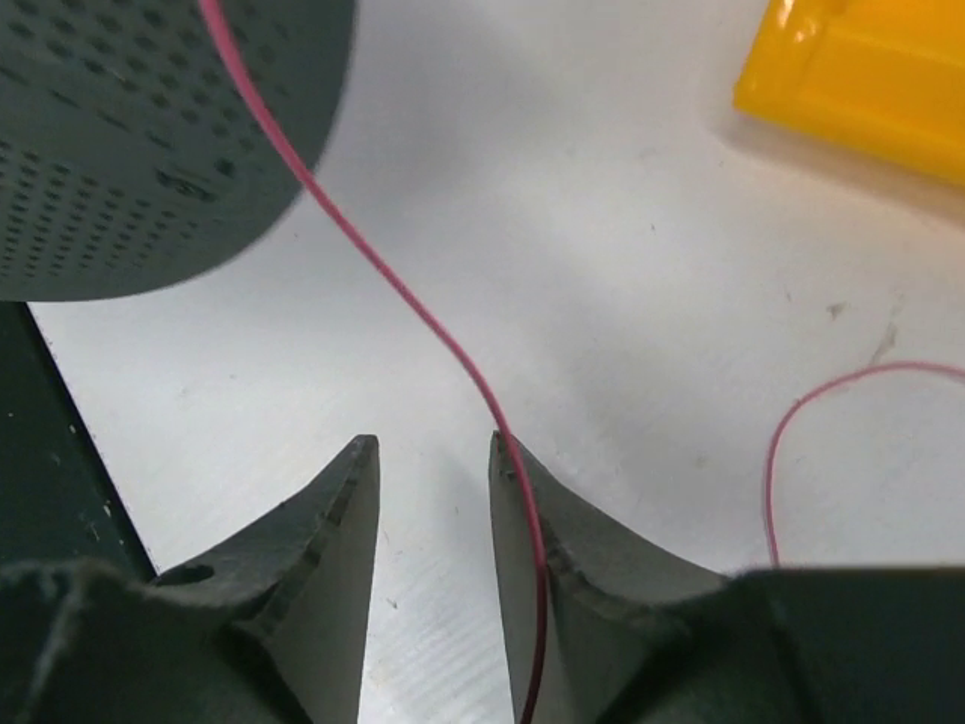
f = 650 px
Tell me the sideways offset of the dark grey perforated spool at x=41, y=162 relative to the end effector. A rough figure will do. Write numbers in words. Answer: left: seven centimetres
